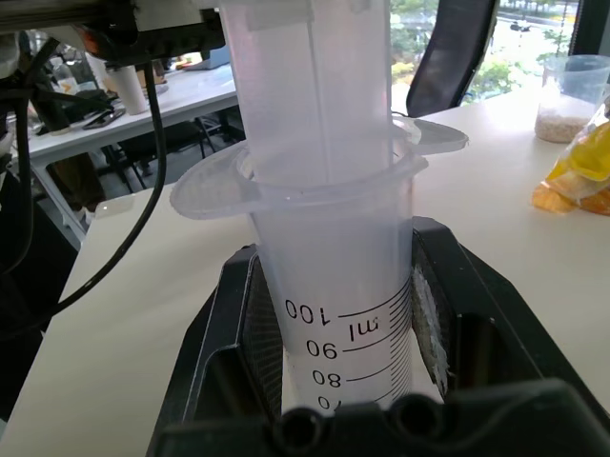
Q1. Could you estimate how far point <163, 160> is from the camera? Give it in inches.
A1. ~9.0 in

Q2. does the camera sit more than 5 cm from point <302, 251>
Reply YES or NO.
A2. YES

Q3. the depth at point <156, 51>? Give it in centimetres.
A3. ~10.0 cm

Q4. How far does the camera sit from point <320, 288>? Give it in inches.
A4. ~2.8 in

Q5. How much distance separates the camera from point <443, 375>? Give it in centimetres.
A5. ~6.6 cm

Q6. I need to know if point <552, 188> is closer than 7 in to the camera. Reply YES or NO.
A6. NO

